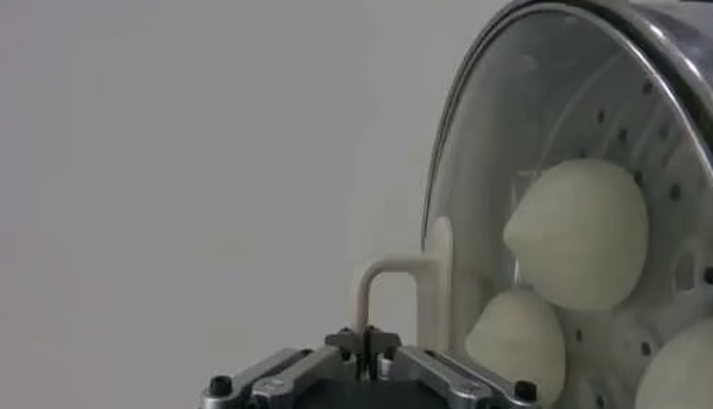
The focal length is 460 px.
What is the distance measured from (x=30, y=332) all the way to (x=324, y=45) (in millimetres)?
452

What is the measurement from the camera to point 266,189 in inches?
20.16

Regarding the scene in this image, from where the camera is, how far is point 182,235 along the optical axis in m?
0.50

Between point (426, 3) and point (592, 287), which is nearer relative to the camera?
point (592, 287)

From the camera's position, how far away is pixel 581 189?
0.686 feet

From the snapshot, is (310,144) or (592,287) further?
(310,144)

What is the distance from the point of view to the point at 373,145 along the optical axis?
522mm

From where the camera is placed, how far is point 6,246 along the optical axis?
0.49 m

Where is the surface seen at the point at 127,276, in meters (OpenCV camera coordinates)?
(-0.253, 0.079, 0.497)

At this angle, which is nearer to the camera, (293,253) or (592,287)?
(592,287)

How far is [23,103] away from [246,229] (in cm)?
27.3

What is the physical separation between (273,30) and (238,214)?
20.3 centimetres

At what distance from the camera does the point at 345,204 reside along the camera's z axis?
1.714 ft

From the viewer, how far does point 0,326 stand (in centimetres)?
49.0

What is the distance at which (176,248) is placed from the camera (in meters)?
0.50

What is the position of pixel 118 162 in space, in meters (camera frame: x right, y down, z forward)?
(-0.257, -0.045, 0.493)

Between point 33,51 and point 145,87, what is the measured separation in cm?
12.4
